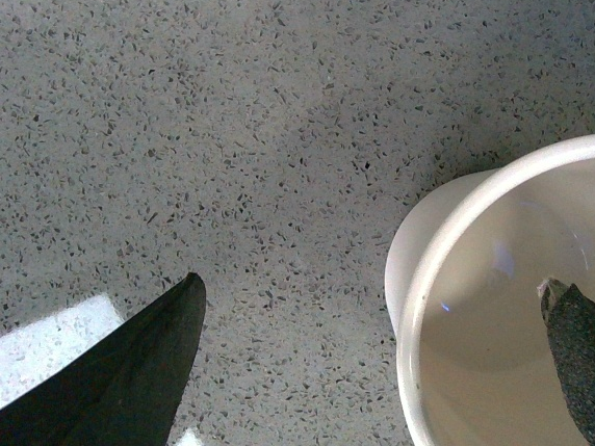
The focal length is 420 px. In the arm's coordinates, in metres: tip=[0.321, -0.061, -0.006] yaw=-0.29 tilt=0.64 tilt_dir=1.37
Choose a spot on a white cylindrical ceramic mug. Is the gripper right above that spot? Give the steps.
White cylindrical ceramic mug: pixel (572, 212)
Where the gripper would land: (361, 273)
Error right in the image ≈ 0.079 m
Error up in the image ≈ 0.026 m
Image right, in the arm's axes = (cos(yaw), sin(yaw)) = (cos(-0.29), sin(-0.29)) = (0.958, -0.286)
Image up, in the arm's axes = (-sin(yaw), cos(yaw)) = (0.286, 0.958)
Move = error right × image right + error up × image up = 0.079 × (0.958, -0.286) + 0.026 × (0.286, 0.958) = (0.083, 0.002) m
New position = tip + move = (0.321, -0.061) + (0.083, 0.002) = (0.404, -0.059) m
Length of the move = √(0.083² + 0.002²) = 0.083 m
Lined up (within 0.02 m)? 0.083 ≥ 0.02, so no
